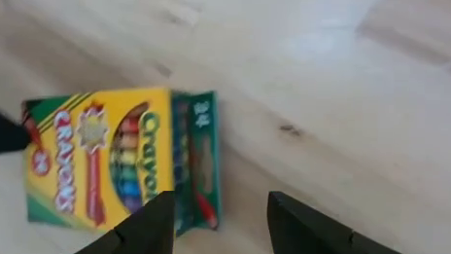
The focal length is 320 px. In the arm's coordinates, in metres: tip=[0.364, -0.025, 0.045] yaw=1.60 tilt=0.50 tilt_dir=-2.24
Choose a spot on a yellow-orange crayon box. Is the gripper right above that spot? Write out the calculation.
Yellow-orange crayon box: pixel (99, 167)
Where the gripper would land: (255, 180)
Error right in the image: about -0.073 m
Error up in the image: about 0.007 m
Image right, in the arm's axes = (cos(yaw), sin(yaw)) = (cos(1.60), sin(1.60)) = (-0.029, 1.000)
Image up, in the arm's axes = (-sin(yaw), cos(yaw)) = (-1.000, -0.029)
Move = error right * image right + error up * image up = -0.073 * (-0.029, 1.000) + 0.007 * (-1.000, -0.029) = (-0.005, -0.073) m
Target = tip + move = (0.364, -0.025) + (-0.005, -0.073) = (0.359, -0.098) m
Distance to move = sqrt((-0.005)^2 + (-0.073)^2) = 0.073 m
Lined up (within 0.02 m)? 0.073 >= 0.02, so no
